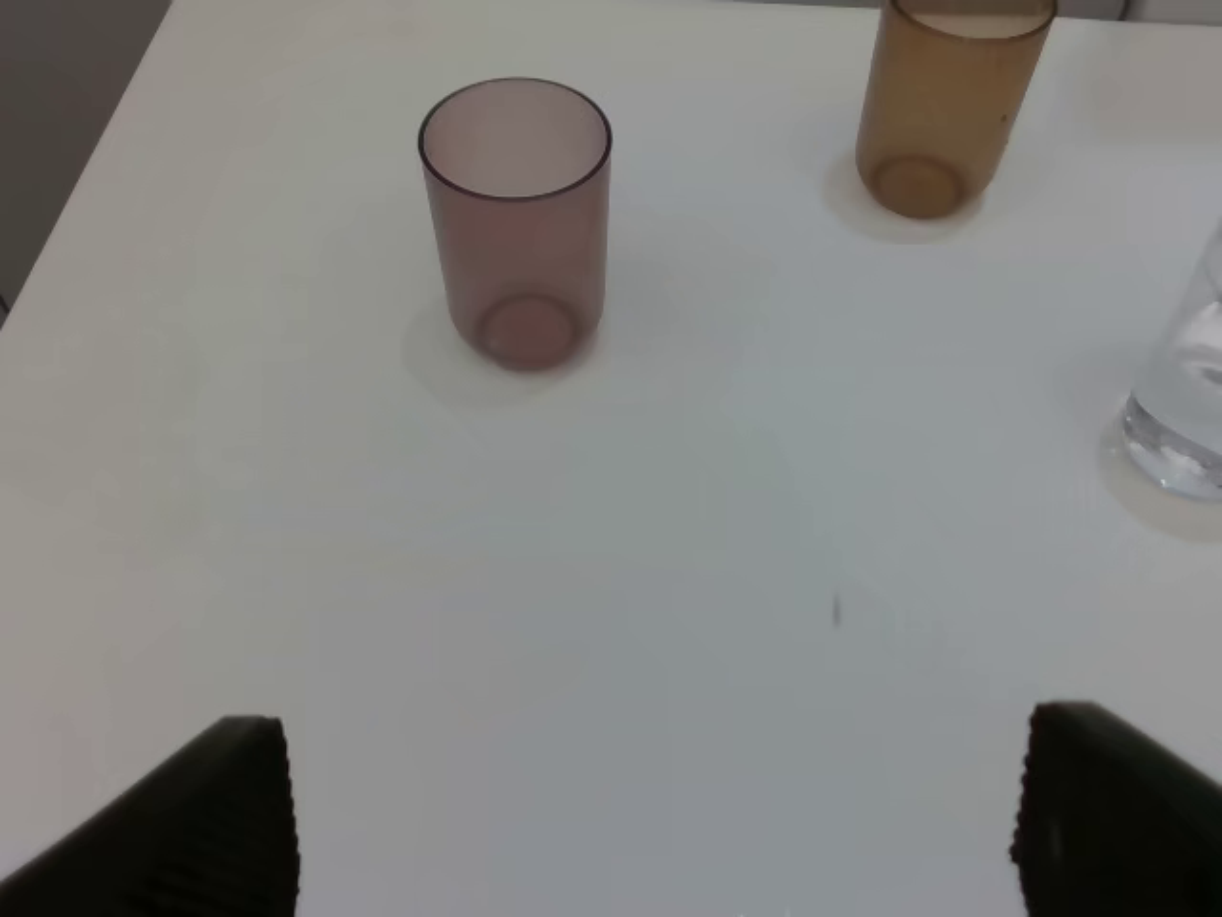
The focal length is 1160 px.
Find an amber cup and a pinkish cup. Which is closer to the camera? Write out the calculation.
Amber cup: at (946, 106), depth ≈ 46.1 cm
Pinkish cup: at (518, 218), depth ≈ 37.7 cm
Depths: 37.7 < 46.1
Answer: pinkish cup
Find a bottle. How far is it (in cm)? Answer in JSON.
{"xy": [1184, 383], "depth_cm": 39.8}
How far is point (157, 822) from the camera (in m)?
0.091
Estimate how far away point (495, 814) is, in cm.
33.5
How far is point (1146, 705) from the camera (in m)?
0.360
